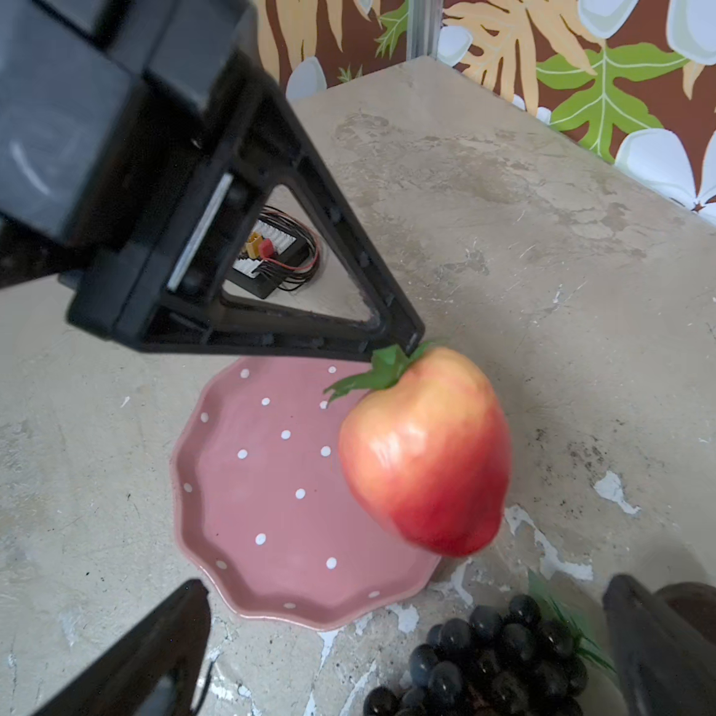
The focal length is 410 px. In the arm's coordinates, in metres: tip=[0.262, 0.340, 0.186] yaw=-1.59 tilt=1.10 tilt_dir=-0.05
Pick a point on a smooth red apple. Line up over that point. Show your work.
Smooth red apple: pixel (424, 452)
Spot straight below the gripper: (388, 658)
Gap right in the image ≈ 0.006 m
Gap up in the image ≈ 0.038 m
Image right, in the arm's axes = (cos(yaw), sin(yaw)) = (cos(-1.59), sin(-1.59)) = (-0.019, -1.000)
Image up, in the arm's axes = (-sin(yaw), cos(yaw)) = (1.000, -0.019)
Move = gap right × image right + gap up × image up = 0.006 × (-0.019, -1.000) + 0.038 × (1.000, -0.019) = (0.038, -0.007) m
Goal = tip + move = (0.262, 0.340) + (0.038, -0.007) = (0.300, 0.333) m
Distance to move = √(0.038² + (-0.007)²) = 0.039 m
Already lined up (within 0.02 m)? 0.039 ≥ 0.02, so no
